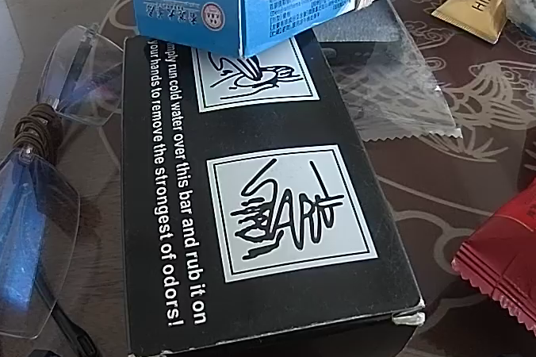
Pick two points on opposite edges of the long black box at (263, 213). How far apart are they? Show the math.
Real size ~ 5.6 cm
Edges: (123, 220), (388, 207)
Apparent size = sqrt((388 - 123)**2 + (220 - 207)**2) = 265 px
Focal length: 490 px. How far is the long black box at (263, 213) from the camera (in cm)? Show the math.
Depth = focal length * real size / apparent size = 490 * 5.6 / 265 = 10.4 cm
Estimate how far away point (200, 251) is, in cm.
9.6
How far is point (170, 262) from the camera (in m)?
0.095
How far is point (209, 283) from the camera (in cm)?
9.2
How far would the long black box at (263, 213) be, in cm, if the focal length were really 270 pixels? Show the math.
Depth = focal length * real size / apparent size = 270 * 5.6 / 265 = 5.7 cm
